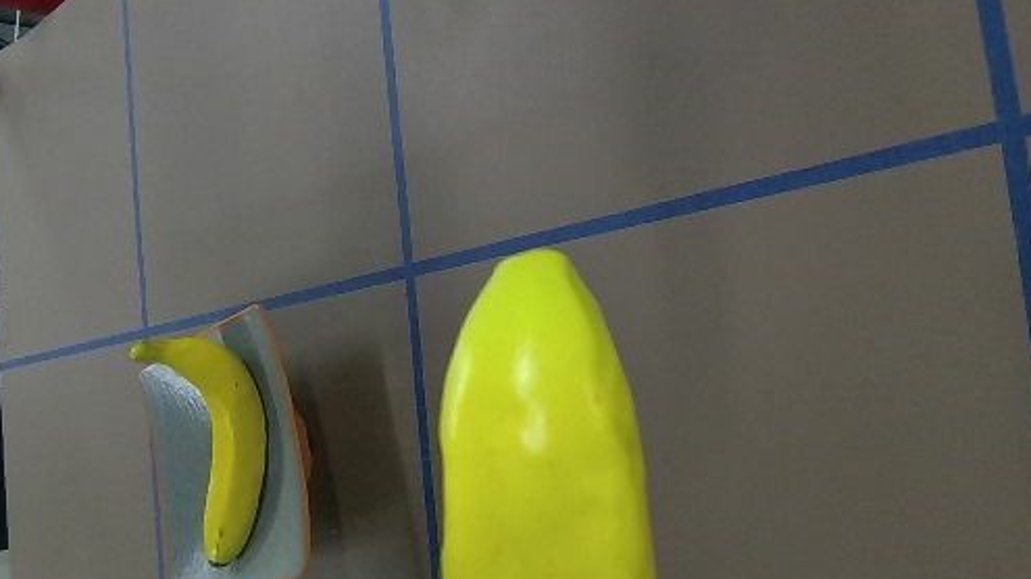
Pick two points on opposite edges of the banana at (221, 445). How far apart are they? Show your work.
Real size ≈ 15.9 cm
Opposite edges: (181, 337), (252, 526)
Size in the image = √((252 − 181)² + (526 − 337)²) = 202 px
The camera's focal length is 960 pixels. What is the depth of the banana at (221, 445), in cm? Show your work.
Distance = focal length × real size ÷ size in the image = 960 × 15.9 ÷ 202 = 75.6 cm
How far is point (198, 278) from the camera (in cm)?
90.8
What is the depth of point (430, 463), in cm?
68.9
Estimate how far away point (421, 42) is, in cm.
69.2
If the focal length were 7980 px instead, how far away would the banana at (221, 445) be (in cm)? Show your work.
Distance = focal length × real size ÷ size in the image = 7980 × 15.9 ÷ 202 = 628.1 cm
